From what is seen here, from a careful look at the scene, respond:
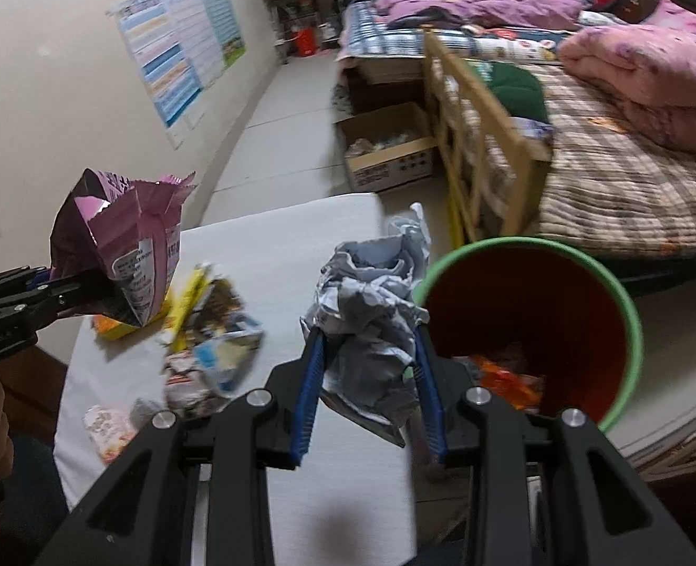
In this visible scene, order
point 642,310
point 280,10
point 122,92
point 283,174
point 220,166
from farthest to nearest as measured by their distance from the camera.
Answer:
point 280,10 → point 220,166 → point 283,174 → point 122,92 → point 642,310

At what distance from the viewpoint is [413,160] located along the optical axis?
1016mm

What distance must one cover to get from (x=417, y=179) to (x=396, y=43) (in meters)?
0.49

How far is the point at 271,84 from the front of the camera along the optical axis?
83.82 inches

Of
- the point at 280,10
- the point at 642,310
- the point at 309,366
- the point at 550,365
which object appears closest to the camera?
the point at 309,366

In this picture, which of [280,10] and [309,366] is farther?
[280,10]

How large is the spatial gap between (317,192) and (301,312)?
925 mm

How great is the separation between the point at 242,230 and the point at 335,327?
1.325ft

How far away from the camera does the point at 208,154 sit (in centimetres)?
136.0

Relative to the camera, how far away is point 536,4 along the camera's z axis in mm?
787

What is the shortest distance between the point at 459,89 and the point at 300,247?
49.5 centimetres

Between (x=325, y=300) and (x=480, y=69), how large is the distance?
968 mm

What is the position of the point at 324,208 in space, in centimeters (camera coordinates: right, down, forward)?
(-3.4, -10.7, 45.9)

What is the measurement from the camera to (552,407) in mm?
360

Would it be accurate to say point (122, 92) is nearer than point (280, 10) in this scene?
Yes

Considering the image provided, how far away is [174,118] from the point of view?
1085mm

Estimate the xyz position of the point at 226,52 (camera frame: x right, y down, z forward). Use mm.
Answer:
(-754, -1339, 1461)

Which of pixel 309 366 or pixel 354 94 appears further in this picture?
pixel 354 94

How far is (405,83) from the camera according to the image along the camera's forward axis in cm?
95.1

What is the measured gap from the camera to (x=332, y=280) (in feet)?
0.39

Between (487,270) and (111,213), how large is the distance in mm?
362

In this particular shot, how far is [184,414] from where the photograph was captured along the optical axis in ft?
0.90

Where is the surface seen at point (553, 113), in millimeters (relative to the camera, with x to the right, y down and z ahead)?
(491, -398, 581)
